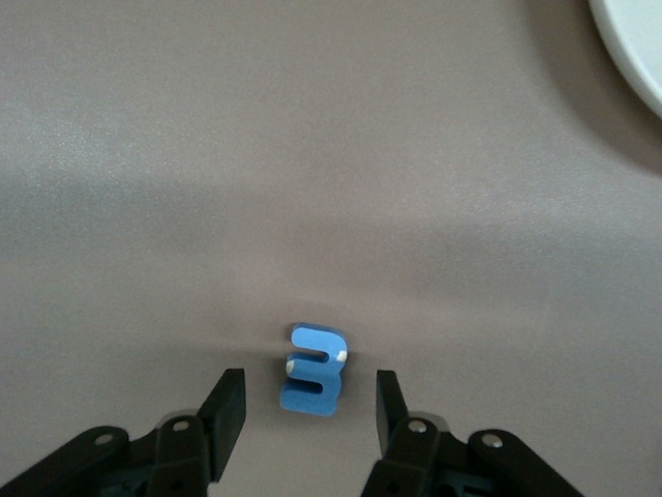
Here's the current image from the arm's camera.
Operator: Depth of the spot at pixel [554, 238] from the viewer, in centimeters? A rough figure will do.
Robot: 17 cm.
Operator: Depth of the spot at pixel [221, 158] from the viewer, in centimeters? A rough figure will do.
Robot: 16 cm.
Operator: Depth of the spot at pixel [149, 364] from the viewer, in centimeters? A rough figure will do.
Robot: 17 cm.
